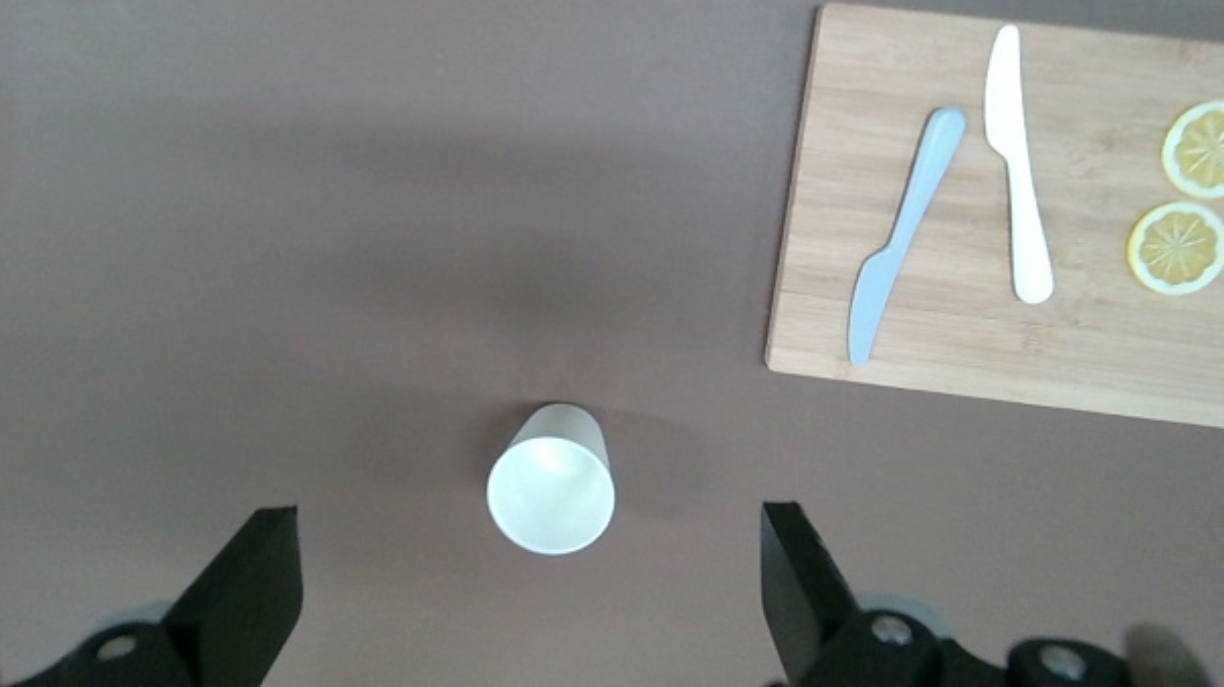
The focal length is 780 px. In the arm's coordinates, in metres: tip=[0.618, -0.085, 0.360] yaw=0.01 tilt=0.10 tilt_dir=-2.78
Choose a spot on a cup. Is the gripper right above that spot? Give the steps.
Cup: pixel (552, 481)
Where the gripper would land: (611, 239)
Gap right in the picture ≈ -0.039 m
Gap up in the picture ≈ -0.159 m
Picture right, in the arm's axes = (cos(yaw), sin(yaw)) = (cos(0.01), sin(0.01)) = (1.000, 0.010)
Picture up, in the arm's axes = (-sin(yaw), cos(yaw)) = (-0.010, 1.000)
Move = gap right · picture right + gap up · picture up = -0.039 · (1.000, 0.010) + (-0.159) · (-0.010, 1.000) = (-0.037, -0.159) m
Target = tip + move = (0.618, -0.085) + (-0.037, -0.159) = (0.581, -0.244) m
Length of the move = √((-0.037)² + (-0.159)²) = 0.163 m
Lined up (within 0.02 m)? 0.163 ≥ 0.02, so no
